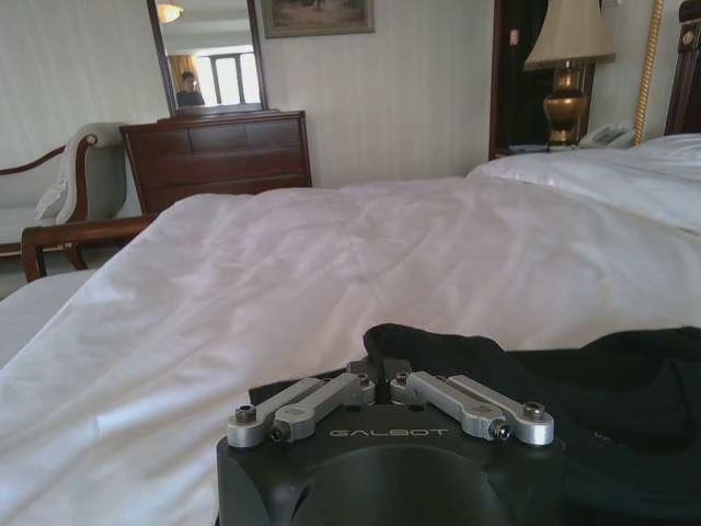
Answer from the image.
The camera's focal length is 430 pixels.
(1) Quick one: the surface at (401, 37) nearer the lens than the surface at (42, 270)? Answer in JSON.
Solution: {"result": false}
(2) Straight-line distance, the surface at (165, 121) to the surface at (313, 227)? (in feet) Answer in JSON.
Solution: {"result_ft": 7.7}
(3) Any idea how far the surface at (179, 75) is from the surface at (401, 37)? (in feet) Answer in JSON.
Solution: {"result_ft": 5.4}
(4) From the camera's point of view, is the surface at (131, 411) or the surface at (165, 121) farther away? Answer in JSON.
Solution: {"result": "surface at (165, 121)"}
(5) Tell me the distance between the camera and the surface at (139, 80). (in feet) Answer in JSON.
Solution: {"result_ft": 9.9}
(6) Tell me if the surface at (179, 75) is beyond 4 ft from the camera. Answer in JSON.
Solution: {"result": true}
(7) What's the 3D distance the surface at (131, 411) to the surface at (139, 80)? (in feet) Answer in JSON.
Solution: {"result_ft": 10.7}
